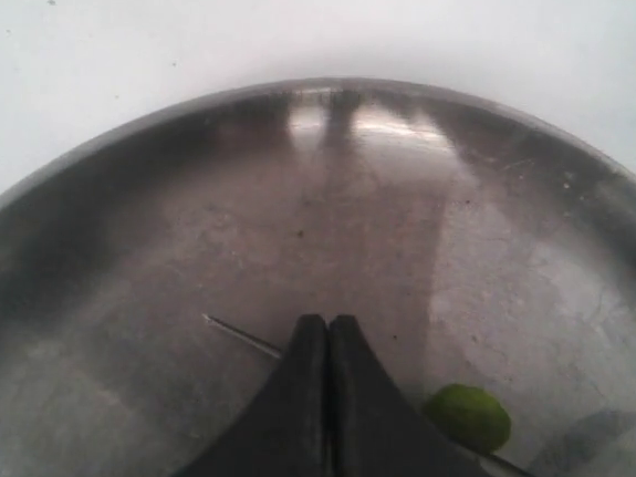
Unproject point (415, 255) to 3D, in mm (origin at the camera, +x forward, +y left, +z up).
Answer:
(161, -29, -5)

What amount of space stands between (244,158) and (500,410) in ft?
0.331

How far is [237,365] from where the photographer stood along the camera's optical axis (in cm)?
14.7

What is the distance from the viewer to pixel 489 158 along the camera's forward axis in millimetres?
168

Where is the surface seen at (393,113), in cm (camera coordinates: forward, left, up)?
(16.4, -2.3, 3.8)

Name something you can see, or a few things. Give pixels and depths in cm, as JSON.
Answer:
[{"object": "round dull stainless steel plate", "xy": [169, 214], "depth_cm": 15.5}]

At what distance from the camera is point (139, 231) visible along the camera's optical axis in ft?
0.501

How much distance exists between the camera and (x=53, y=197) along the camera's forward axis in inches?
5.79

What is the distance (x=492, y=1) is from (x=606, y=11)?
1.70 inches

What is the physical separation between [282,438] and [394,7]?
168 mm

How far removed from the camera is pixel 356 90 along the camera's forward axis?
0.532 feet

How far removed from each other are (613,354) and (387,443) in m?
0.118

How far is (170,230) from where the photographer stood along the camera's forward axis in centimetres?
15.4

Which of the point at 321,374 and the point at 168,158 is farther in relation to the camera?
the point at 168,158

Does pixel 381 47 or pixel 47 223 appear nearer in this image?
pixel 47 223

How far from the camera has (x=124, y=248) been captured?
0.497 ft

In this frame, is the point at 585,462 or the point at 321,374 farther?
the point at 585,462

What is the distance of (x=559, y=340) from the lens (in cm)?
16.1
